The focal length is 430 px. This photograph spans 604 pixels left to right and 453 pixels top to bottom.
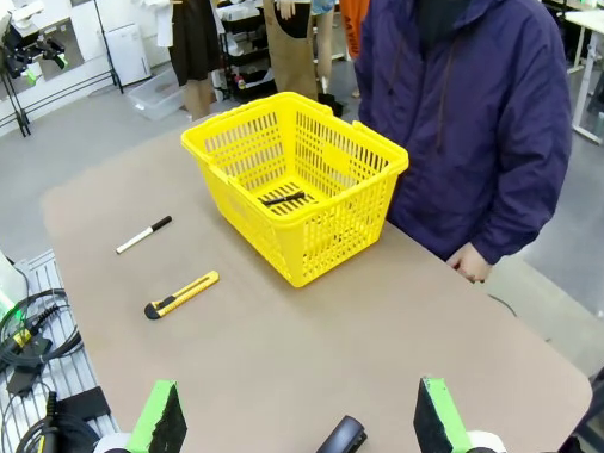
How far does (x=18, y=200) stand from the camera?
2.689m

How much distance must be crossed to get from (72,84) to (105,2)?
89.6 centimetres

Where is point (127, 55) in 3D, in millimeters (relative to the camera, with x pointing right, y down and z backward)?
(-1673, -1679, -3744)

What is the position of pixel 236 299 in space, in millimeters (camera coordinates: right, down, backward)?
(-109, 123, -715)

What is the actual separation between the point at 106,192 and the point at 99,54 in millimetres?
3647

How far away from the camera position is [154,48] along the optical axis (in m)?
3.943

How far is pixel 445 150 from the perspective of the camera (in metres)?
0.696

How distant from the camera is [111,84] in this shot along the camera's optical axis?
13.335ft

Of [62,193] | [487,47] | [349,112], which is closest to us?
[487,47]

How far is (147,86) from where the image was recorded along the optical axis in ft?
11.518

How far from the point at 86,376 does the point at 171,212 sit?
39.3 centimetres

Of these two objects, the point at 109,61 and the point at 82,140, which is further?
the point at 109,61

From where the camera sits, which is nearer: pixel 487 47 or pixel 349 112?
pixel 487 47

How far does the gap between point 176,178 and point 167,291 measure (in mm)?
358

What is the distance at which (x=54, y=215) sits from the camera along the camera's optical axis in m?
0.947

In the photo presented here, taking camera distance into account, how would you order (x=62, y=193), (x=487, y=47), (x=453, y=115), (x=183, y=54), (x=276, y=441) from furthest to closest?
(x=183, y=54)
(x=62, y=193)
(x=453, y=115)
(x=487, y=47)
(x=276, y=441)

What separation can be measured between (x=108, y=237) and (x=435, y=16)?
2.511 ft

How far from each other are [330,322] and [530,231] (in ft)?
1.264

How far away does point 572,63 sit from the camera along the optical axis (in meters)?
3.625

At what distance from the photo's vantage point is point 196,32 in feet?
7.225

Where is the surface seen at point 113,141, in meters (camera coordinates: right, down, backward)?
(-1.444, -0.675, -3.096)

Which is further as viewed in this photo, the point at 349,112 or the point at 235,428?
the point at 349,112

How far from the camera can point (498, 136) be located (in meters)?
0.645
